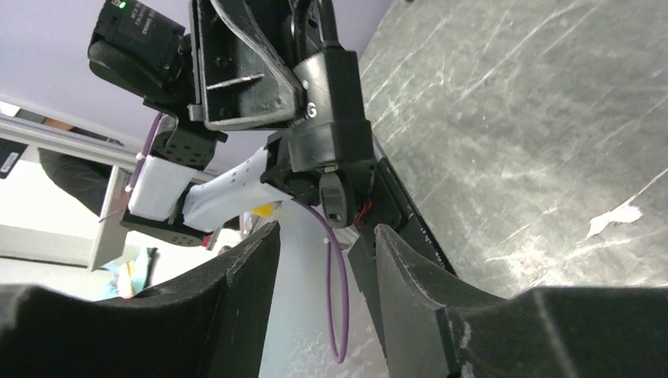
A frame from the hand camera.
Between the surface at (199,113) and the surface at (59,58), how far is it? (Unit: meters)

0.583 m

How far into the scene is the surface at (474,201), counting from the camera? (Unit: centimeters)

32.0 cm

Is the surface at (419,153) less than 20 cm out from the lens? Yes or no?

no

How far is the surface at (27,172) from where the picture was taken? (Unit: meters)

2.803 m

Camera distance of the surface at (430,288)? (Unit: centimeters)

7.7 cm

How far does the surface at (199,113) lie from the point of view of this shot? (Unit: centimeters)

21.2 cm

